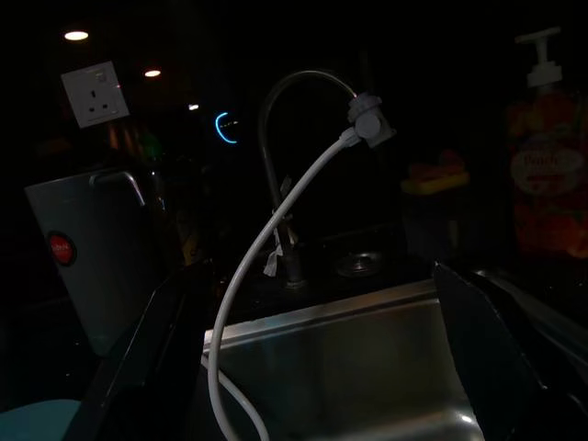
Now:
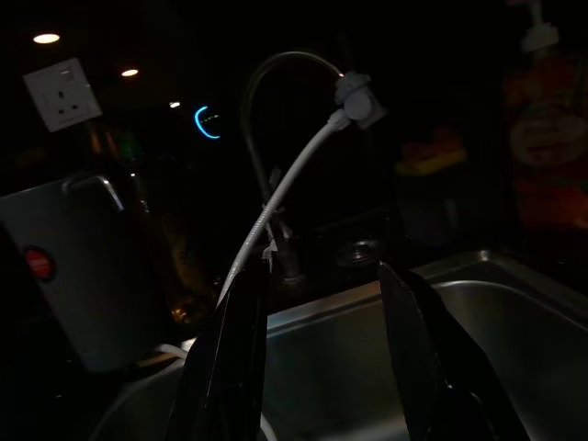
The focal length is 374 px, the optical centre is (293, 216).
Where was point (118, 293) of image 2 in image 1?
[130, 283]
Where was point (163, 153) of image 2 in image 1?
[183, 155]
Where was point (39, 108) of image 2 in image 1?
[72, 105]
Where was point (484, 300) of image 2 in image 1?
hidden
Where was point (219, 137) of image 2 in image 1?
[236, 142]
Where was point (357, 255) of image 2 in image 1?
[358, 266]
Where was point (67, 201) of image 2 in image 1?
[92, 193]
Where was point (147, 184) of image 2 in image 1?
[165, 183]
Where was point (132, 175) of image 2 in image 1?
[152, 173]
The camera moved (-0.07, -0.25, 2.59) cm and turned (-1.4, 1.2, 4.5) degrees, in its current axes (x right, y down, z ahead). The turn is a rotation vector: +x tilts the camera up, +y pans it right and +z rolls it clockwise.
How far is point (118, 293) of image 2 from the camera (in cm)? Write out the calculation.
Match in image 1: (130, 283)
Lens distortion: small
Without the rotation = (130, 283) rotated by (1.4, -1.2, -4.5) degrees = (127, 287)
Parallax in x = 127 − 118 = 9 px, too small to triangulate
Depth ≈ 42.5 cm
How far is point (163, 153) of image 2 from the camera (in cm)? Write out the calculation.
Match in image 1: (183, 155)
Lens distortion: small
Without the rotation = (183, 155) rotated by (1.4, -1.2, -4.5) degrees = (169, 154)
Parallax in x = 169 − 163 = 6 px, too small to triangulate
Depth ≈ 51.7 cm
